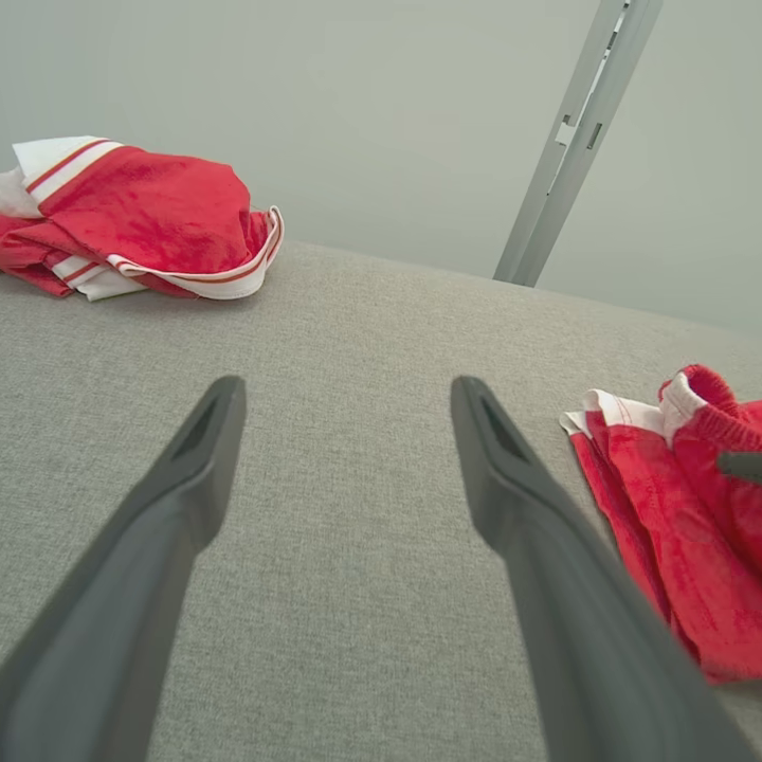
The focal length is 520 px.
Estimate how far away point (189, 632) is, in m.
0.192
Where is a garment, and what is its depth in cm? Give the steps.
Position in the image: (110, 220)
Opposite edges: (99, 297), (130, 146)
Size in pixels = √((130 - 99)² + (297 - 146)²) = 154 px
Real size ≈ 10.2 cm
Depth = focal length · real size / size in pixels = 520 · 10.2 / 154 = 34.4 cm
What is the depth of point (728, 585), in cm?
22.1
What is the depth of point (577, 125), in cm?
70.6
